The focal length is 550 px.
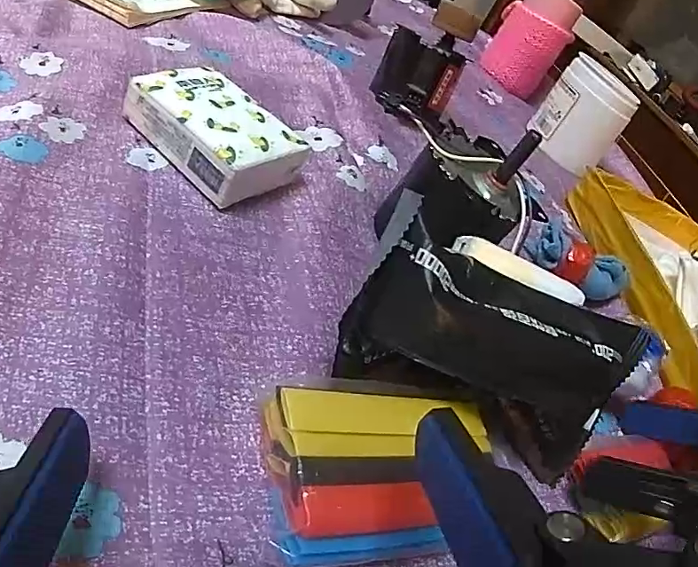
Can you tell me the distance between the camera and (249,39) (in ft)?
1.135

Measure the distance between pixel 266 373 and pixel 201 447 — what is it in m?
0.037

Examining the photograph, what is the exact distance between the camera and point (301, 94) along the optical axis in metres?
0.322

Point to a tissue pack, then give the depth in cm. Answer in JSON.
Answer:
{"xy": [213, 137], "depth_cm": 21.0}

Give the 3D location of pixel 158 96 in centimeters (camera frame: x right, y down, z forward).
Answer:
(-8.0, -8.1, 21.4)

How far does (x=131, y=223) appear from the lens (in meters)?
0.189

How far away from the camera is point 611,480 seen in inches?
7.61

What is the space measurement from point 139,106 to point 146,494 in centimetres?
16.8

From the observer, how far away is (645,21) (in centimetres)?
136.2

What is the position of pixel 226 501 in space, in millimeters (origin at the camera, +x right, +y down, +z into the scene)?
(-32, 61, 140)

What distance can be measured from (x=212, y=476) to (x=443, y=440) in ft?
0.227

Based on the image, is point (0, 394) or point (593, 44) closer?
point (0, 394)

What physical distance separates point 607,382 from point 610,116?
0.387 meters

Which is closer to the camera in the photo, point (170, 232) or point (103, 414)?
point (103, 414)

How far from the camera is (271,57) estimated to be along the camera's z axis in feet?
1.125

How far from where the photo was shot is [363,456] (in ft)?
0.494

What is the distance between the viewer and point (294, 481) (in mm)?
138
